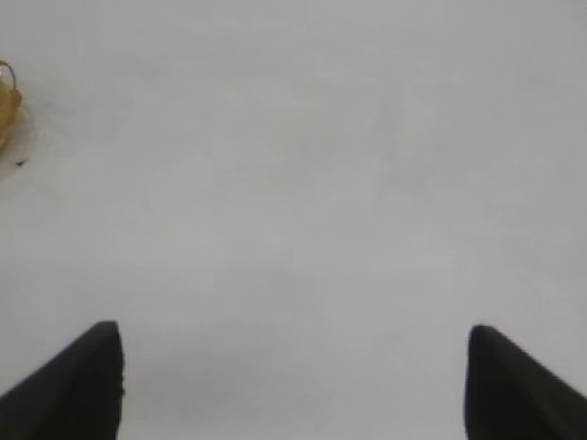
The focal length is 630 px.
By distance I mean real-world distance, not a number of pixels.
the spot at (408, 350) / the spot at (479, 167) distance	163 mm
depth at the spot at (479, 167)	463 mm
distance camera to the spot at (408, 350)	368 mm
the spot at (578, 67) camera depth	545 mm
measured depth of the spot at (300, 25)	563 mm
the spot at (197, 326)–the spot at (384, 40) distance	317 mm
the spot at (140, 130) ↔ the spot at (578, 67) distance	370 mm
